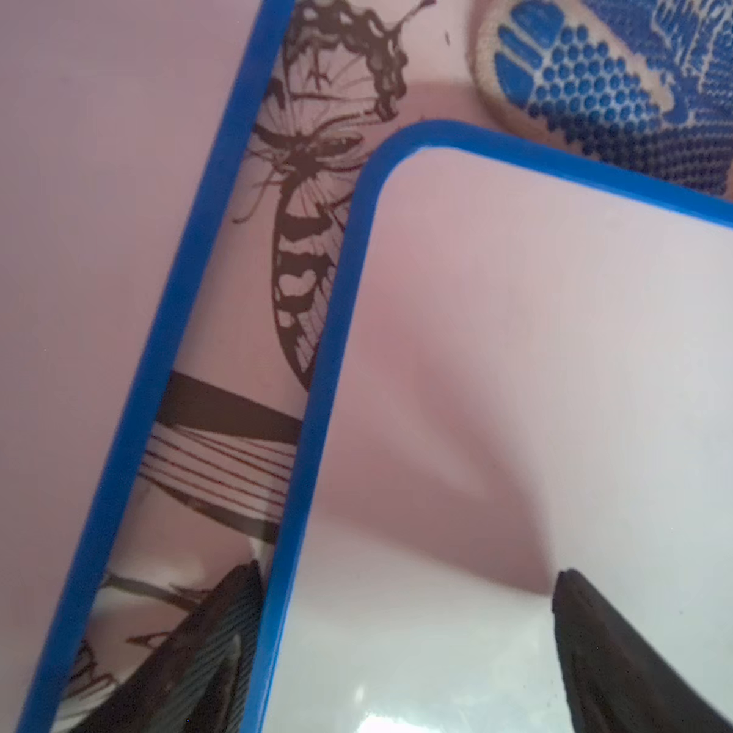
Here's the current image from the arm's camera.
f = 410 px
<question>How far do the fingertips need to slide left or right to match up with the blue-edged whiteboard at (634, 383)? Answer in inches.</question>
<answer>2.1 right</answer>
<question>0.4 in forward along the gripper axis — would that still leave it short of the blue-edged whiteboard at (634, 383)? Yes or no?</question>
<answer>yes</answer>
<question>Up or down, in the image from the gripper's camera, to point the fingers at the blue-edged whiteboard at (634, 383)?</question>
<answer>up</answer>
